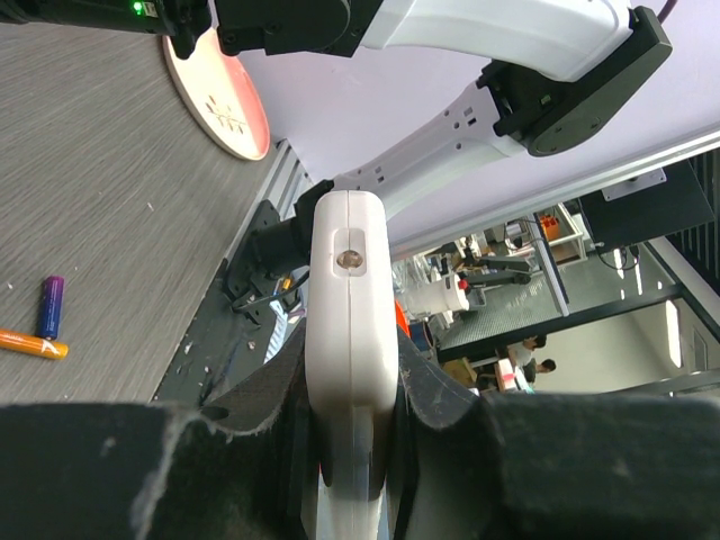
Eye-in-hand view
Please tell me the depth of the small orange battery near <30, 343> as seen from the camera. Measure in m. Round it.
0.27 m

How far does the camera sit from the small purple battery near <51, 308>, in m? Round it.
0.28 m

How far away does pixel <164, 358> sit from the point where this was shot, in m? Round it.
0.37 m

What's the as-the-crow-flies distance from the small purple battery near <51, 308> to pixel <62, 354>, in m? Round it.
0.03 m

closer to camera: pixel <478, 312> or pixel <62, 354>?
pixel <62, 354>

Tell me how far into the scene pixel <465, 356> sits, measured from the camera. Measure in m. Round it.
4.41 m

